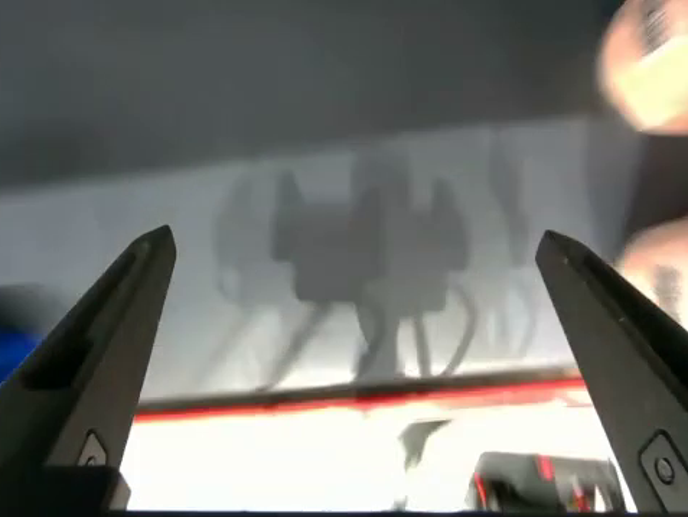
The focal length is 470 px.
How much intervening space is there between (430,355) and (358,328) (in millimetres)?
42

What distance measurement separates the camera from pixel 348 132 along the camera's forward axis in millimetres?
278

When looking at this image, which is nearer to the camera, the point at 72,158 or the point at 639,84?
the point at 639,84

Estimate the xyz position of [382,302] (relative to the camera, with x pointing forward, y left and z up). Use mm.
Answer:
(266, -22, -25)

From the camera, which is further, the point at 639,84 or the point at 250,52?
the point at 250,52

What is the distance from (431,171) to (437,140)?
0.71 inches

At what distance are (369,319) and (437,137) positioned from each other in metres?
0.11

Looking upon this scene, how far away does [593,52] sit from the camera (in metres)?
0.28

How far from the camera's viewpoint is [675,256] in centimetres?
22.5

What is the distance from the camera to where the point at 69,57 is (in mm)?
292

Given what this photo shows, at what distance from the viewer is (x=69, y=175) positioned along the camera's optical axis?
285 mm

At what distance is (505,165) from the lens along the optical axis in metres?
0.27

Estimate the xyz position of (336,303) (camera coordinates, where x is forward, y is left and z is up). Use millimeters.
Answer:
(267, 4, -26)

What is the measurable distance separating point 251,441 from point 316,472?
0.135ft

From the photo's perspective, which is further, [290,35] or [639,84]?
[290,35]

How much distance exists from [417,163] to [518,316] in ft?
0.33

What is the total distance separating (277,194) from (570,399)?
0.648 feet

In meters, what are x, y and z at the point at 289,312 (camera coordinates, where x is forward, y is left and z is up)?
(0.268, 0.031, -0.031)

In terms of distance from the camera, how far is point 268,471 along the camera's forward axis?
26.9 centimetres

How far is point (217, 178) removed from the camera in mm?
279

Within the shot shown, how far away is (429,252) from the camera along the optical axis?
0.881 ft
